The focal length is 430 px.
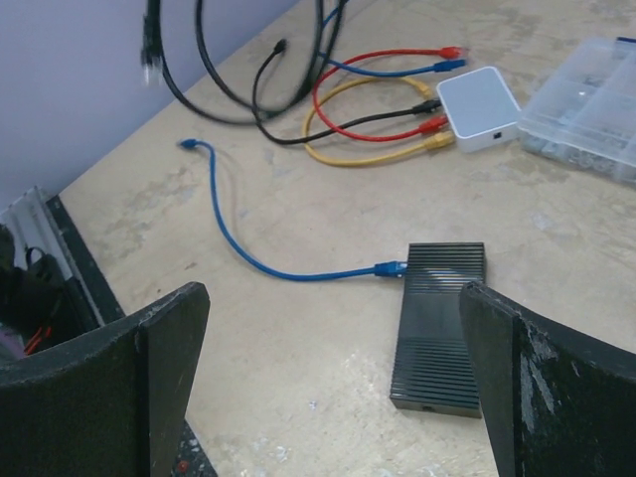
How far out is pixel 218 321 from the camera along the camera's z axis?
1.492 feet

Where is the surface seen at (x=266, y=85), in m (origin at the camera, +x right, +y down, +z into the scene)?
(-0.079, -0.237, 0.676)

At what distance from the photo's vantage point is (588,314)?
0.33 m

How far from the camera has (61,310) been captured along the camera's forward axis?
53.1cm

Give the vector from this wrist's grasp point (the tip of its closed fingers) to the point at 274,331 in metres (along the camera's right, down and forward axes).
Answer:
(-0.047, 0.062, 0.274)

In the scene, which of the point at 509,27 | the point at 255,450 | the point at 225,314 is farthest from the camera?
the point at 509,27

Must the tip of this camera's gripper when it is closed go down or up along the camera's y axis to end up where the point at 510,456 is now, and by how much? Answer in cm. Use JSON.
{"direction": "down", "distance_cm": 2.5}

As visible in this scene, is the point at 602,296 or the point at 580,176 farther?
the point at 580,176

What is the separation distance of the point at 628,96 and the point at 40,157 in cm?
80.7

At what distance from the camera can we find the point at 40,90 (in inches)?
26.38

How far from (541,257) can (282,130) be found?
374mm

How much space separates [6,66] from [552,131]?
72.0 cm

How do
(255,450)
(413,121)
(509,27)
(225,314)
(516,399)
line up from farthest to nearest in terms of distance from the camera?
(509,27) > (413,121) > (225,314) > (255,450) > (516,399)

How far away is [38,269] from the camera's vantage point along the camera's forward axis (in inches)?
23.20

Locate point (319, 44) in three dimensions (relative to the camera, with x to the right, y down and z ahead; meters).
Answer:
(0.003, -0.307, 0.686)

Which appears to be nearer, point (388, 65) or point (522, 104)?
point (522, 104)

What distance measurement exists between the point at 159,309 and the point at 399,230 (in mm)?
343

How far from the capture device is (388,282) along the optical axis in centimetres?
40.6

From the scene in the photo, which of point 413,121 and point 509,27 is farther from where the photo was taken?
point 509,27

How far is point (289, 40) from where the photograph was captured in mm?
734

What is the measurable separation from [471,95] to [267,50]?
0.40m

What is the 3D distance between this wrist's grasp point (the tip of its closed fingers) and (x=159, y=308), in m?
0.06

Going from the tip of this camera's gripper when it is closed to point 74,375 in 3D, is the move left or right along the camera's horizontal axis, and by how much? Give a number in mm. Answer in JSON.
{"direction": "left", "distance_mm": 46}

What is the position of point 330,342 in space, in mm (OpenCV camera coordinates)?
(12, 95, 393)

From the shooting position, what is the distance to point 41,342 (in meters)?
0.51

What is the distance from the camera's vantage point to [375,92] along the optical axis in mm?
571

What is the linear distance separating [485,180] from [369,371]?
22.4 centimetres
